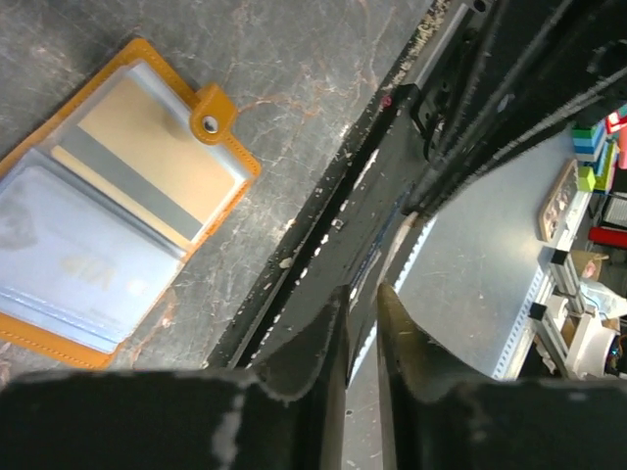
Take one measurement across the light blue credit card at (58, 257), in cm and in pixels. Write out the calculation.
True size ~ 6.5 cm
Edges: (16, 317), (97, 204)
Size in the image = sqrt((97 - 16)**2 + (317 - 204)**2) = 139 px
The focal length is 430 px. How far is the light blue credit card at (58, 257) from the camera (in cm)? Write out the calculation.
Depth = focal length * true size / size in the image = 430 * 6.5 / 139 = 20.1 cm
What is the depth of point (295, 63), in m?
0.30
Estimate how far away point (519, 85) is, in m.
0.13
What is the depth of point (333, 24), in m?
0.32
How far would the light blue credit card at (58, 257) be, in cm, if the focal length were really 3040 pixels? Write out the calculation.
Depth = focal length * true size / size in the image = 3040 * 6.5 / 139 = 142.2 cm
